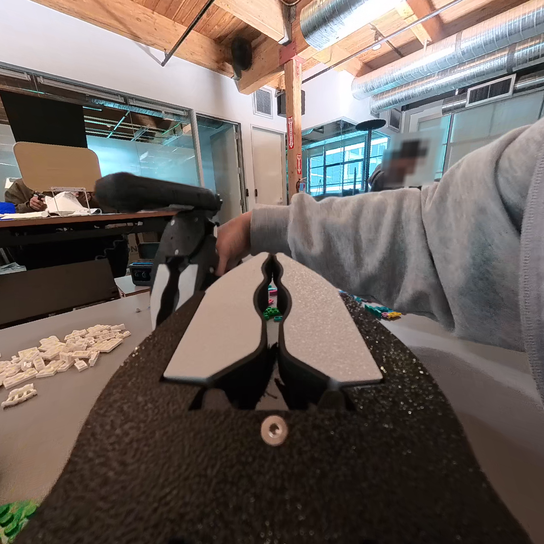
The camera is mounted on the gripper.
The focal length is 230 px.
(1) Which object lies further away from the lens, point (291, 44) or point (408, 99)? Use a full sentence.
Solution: Checking point (291, 44) against point (408, 99), the farther from the camera turns out to be point (408, 99).
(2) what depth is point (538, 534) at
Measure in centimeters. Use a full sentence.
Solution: Point (538, 534) is at a depth of 11 centimeters.
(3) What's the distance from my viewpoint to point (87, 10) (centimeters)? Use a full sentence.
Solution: The z-distance from the camera to point (87, 10) is 267 centimeters.
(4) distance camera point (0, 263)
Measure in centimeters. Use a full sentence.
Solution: Point (0, 263) has a depth from the camera of 239 centimeters.
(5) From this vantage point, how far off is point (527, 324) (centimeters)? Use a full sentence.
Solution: The camera is separated from point (527, 324) by 14 centimeters.
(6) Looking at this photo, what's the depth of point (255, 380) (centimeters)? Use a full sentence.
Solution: Point (255, 380) appears at a camera distance of 8 centimeters.
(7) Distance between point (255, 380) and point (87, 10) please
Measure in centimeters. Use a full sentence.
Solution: The vector from point (255, 380) to point (87, 10) has a length of 457 centimeters.
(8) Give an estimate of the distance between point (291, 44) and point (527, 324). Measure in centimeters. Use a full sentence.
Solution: The Euclidean distance from point (291, 44) to point (527, 324) measures 449 centimeters.
